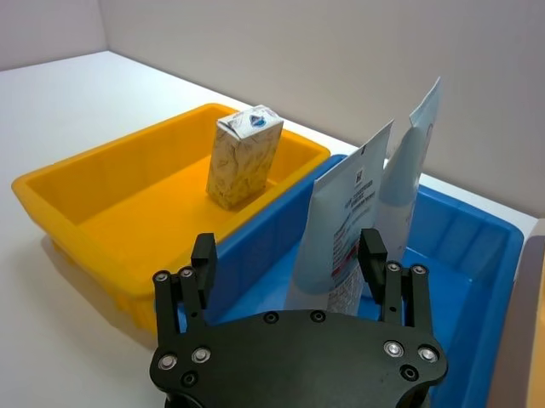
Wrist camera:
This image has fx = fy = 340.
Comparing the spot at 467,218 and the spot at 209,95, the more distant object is the spot at 209,95.
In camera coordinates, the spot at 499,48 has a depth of 312 mm.
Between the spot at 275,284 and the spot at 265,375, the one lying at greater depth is the spot at 275,284.
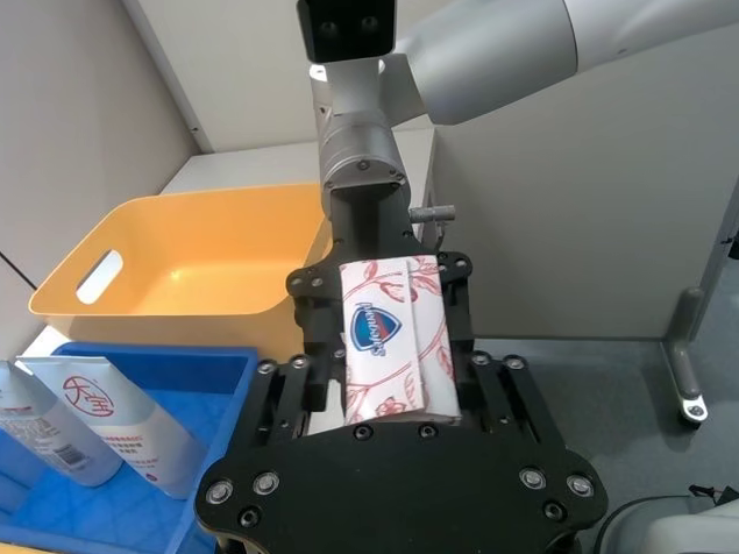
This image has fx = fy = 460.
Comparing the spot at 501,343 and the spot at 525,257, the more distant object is the spot at 501,343.
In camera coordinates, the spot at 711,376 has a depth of 1086 mm.
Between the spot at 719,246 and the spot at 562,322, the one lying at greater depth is the spot at 562,322.
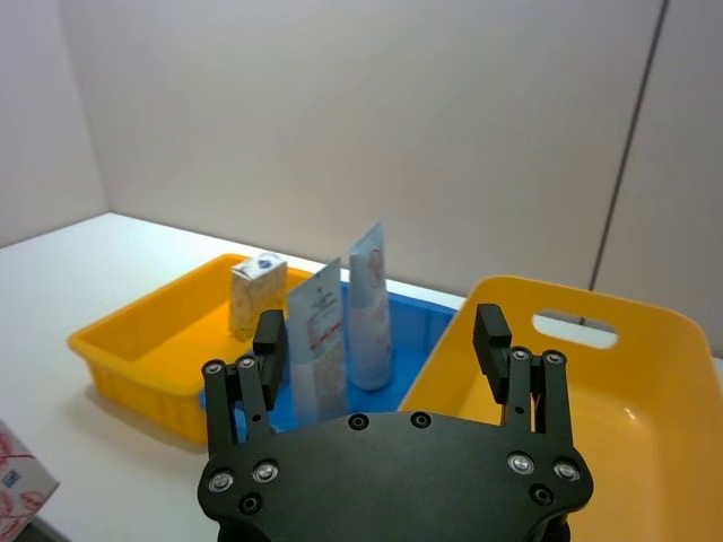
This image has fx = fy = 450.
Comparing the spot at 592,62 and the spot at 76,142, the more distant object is the spot at 76,142.
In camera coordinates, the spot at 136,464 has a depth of 382 mm.
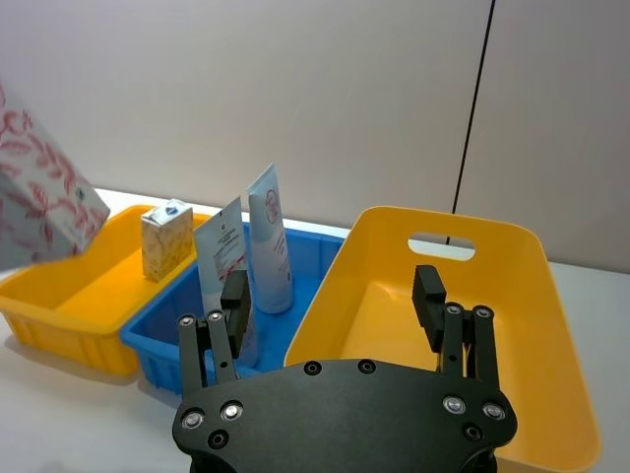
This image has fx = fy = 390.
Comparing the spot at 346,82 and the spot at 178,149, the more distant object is the spot at 178,149.
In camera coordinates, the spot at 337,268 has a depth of 373 mm.
